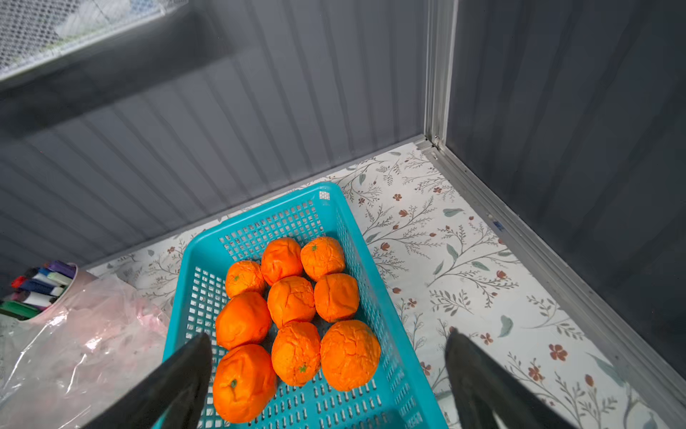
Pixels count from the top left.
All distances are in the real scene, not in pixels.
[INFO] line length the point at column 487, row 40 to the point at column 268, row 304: 0.49 metres
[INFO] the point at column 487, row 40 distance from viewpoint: 0.36 metres
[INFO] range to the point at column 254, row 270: 0.40 metres
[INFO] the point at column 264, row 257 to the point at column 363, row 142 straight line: 0.36 metres
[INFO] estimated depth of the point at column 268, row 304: 0.34 metres
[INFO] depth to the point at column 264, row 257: 0.39 metres
